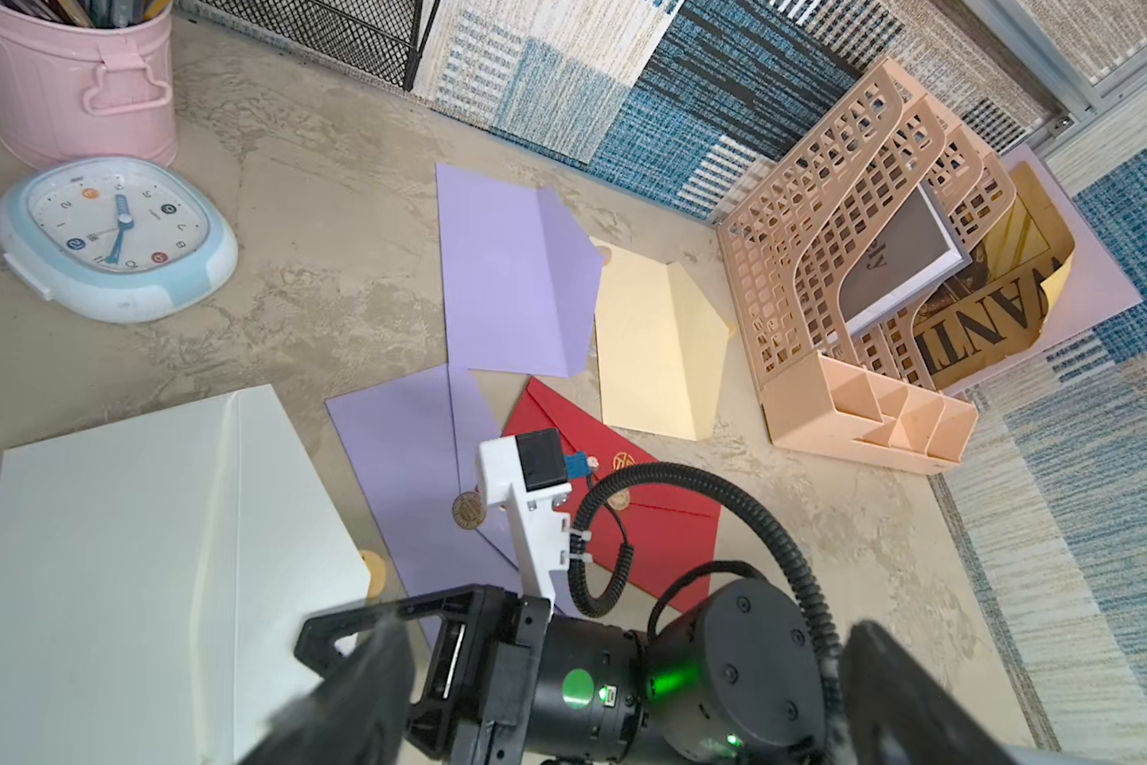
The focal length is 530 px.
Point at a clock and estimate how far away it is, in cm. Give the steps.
Position in the image: (115, 240)
Endpoints: (88, 158), (144, 321)
Size in pixels = √((144 - 88)² + (321 - 158)²) = 172 px
Actual size ≈ 10.3 cm
Distance = focal length × actual size / size in pixels = 530 × 10.3 / 172 = 31.7 cm
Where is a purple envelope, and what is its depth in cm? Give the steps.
Position in the image: (519, 253)
Endpoints: (441, 265), (598, 279)
Size in pixels = √((598 - 441)² + (279 - 265)²) = 158 px
Actual size ≈ 14.6 cm
Distance = focal length × actual size / size in pixels = 530 × 14.6 / 158 = 49.0 cm
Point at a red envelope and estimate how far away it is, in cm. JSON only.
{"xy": [668, 515], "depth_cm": 47.8}
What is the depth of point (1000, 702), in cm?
60.4
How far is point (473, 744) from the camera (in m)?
0.216
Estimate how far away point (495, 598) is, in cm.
24.6
